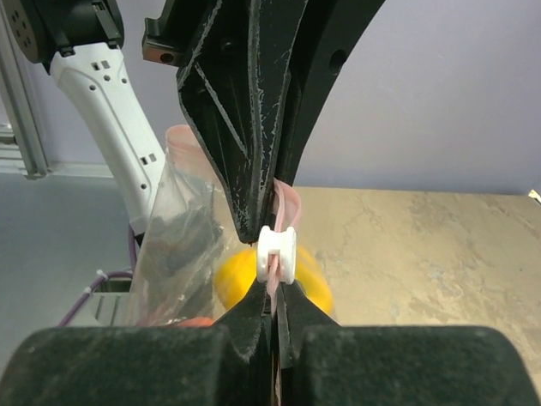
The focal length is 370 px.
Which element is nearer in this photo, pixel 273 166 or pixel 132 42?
pixel 273 166

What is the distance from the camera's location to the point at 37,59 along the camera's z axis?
0.37 metres

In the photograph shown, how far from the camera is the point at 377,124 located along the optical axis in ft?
2.28

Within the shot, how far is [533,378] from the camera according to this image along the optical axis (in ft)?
1.55

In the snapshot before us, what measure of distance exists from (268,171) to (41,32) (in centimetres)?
33.5

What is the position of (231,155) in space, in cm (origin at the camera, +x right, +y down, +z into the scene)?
(-1.7, -2.1, 16.4)

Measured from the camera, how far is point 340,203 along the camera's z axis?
70.6cm

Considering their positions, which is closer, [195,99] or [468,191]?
[195,99]

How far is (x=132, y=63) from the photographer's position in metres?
0.60

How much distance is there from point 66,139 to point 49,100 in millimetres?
71

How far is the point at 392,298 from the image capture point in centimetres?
54.5

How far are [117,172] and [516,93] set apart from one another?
70.8 cm

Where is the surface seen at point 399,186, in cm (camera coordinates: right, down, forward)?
(28.0, -3.5, 79.7)

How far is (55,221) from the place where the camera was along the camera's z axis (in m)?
0.57

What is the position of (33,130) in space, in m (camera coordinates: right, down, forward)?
(-0.382, -0.116, 0.608)

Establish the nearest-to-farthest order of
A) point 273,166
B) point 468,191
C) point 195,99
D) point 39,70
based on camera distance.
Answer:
point 273,166
point 195,99
point 39,70
point 468,191

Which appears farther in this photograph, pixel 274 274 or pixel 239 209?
pixel 239 209

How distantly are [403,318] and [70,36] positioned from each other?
0.53m

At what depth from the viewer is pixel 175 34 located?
166 millimetres

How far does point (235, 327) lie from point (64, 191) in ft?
2.09

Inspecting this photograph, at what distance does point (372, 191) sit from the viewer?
2.449 ft

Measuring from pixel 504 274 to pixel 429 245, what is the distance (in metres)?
0.13

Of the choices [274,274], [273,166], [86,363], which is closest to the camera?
[86,363]
